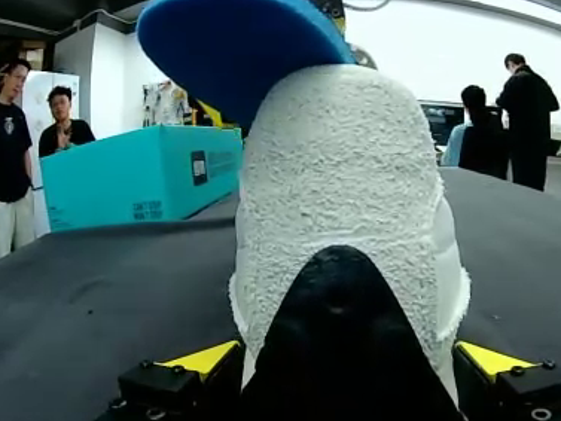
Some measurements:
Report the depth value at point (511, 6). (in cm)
approximately 219.0 centimetres

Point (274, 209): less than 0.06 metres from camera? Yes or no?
no

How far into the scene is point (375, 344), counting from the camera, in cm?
approximately 6.9 centimetres

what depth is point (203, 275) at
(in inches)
approximately 9.8 inches

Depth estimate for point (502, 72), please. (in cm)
approximately 258.9 centimetres

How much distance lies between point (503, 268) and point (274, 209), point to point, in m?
approximately 0.207 metres

